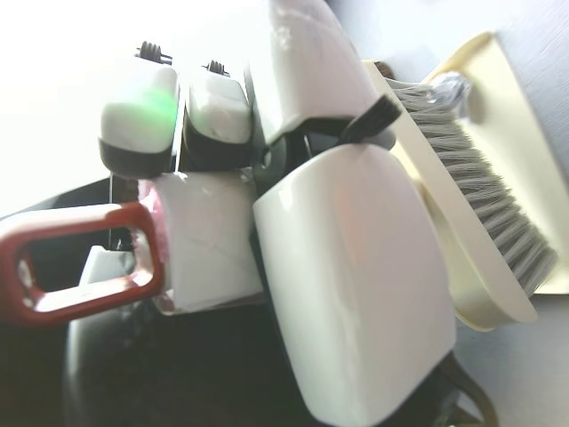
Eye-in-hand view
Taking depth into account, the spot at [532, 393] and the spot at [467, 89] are 29.4 centimetres apart.
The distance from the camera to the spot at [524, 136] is 17.7 centimetres.
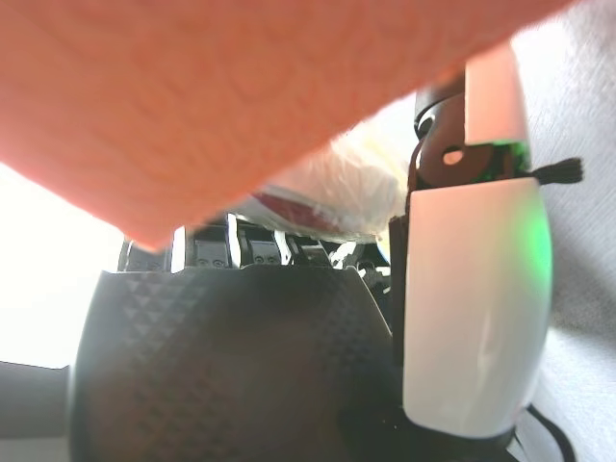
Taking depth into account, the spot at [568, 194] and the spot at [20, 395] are 169.4 centimetres apart.
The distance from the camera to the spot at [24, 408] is 111.0 centimetres.
